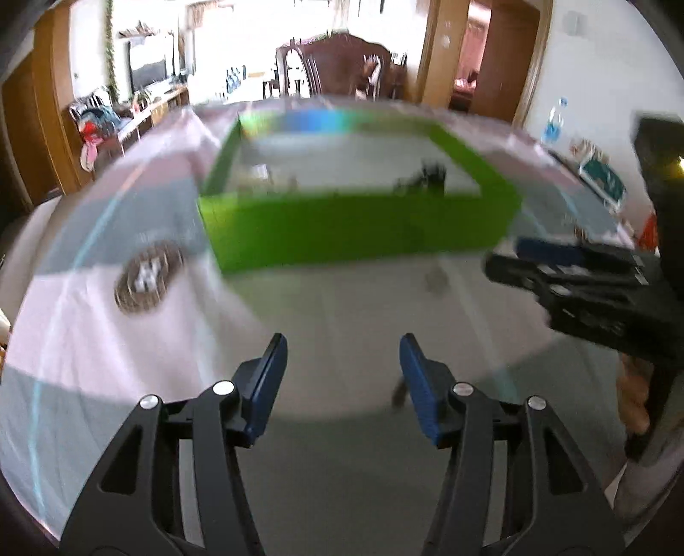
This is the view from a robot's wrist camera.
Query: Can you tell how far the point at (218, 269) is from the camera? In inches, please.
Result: I'd estimate 8.1 inches.
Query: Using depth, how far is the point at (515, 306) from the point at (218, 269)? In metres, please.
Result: That's roughly 0.272 metres.
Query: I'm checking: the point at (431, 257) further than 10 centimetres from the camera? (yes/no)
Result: Yes
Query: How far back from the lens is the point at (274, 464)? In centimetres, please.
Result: Looks like 11.8 centimetres.
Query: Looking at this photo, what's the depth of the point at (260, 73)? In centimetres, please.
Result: That's 410.5 centimetres.
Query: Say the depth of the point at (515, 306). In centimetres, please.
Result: Around 21.0 centimetres.
